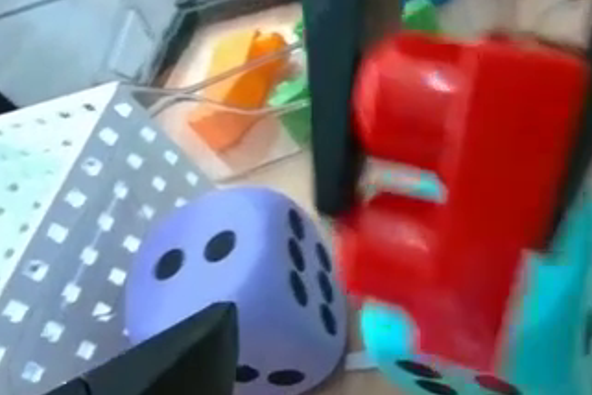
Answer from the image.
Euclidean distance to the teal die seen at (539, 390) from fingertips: 9.9 cm.
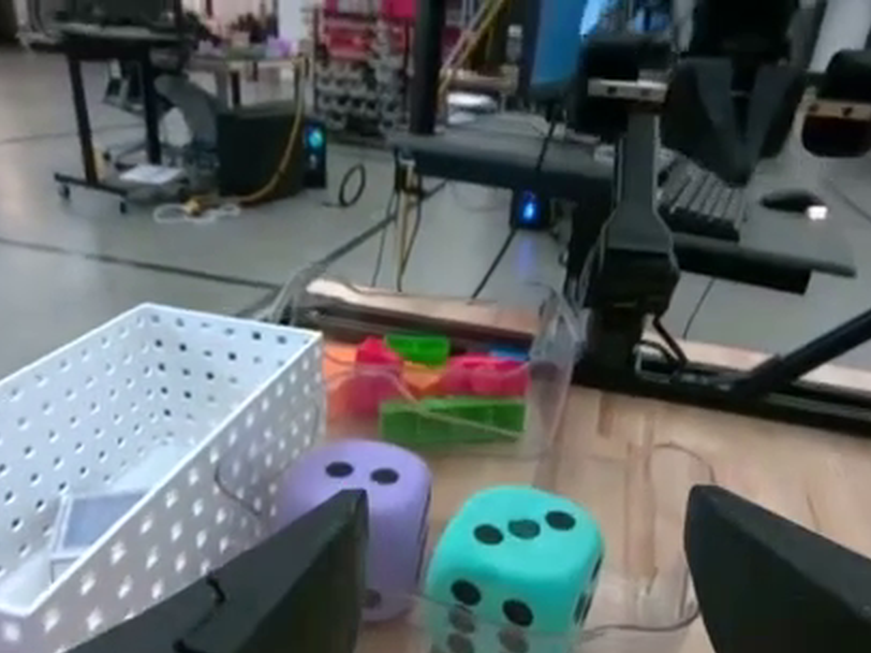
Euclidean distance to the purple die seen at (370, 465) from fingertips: 31.9 cm.
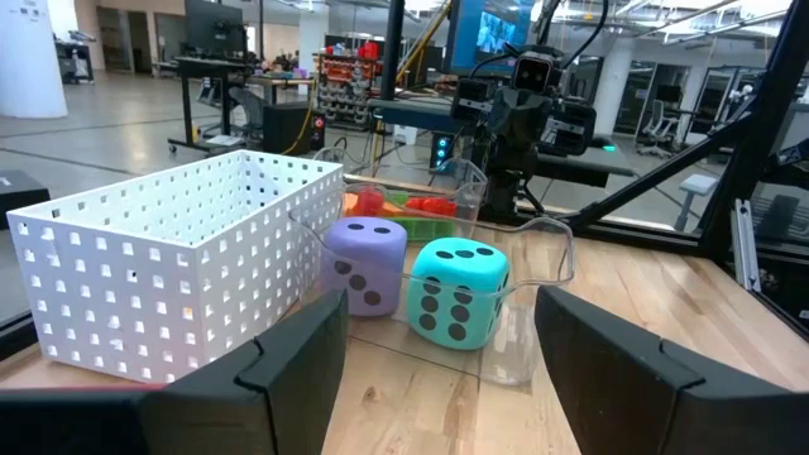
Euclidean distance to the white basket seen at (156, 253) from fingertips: 23.2 cm.
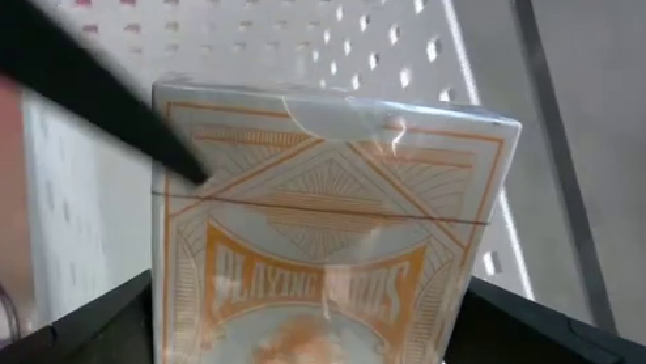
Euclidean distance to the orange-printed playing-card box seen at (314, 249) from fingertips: 2.0 cm.
